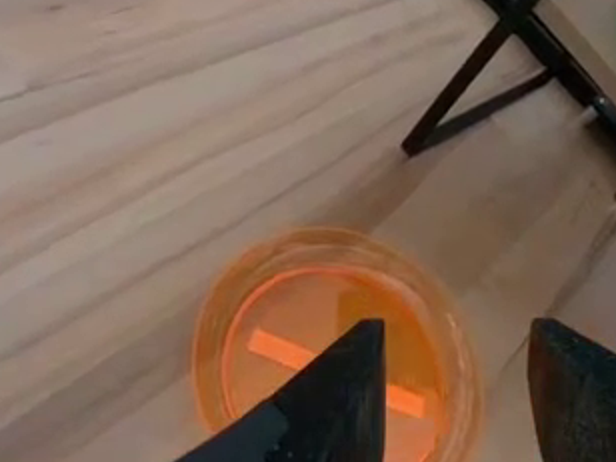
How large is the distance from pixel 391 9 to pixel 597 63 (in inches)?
9.19

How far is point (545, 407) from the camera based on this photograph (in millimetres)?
91

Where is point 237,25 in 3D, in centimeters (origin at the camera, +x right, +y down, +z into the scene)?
(-4.5, -13.6, 44.0)

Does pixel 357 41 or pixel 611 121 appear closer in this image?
pixel 357 41

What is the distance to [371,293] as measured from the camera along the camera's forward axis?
1.216 ft

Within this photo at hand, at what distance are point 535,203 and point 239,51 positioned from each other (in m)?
0.24

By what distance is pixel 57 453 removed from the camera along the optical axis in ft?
0.91

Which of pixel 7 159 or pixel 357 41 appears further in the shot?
pixel 357 41

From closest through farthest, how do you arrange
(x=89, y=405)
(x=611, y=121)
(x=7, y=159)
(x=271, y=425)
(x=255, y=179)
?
(x=271, y=425), (x=89, y=405), (x=7, y=159), (x=255, y=179), (x=611, y=121)

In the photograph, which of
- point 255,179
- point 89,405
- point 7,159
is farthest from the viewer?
point 255,179

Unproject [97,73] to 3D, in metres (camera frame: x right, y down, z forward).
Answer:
(-0.114, -0.087, 0.378)

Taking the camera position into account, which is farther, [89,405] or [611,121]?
[611,121]

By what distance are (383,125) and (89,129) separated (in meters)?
0.19

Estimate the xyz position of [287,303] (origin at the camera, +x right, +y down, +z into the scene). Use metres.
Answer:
(-0.010, 0.038, 0.349)

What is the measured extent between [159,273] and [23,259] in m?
0.06

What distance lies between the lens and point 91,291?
1.034ft

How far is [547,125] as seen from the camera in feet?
1.72

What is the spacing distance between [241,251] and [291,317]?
44 millimetres

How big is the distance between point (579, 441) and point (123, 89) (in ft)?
1.14

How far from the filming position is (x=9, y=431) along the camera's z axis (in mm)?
275

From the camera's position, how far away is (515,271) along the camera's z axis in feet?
1.39

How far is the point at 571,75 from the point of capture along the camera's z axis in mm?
559

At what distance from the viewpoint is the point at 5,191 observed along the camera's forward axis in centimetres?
32.5
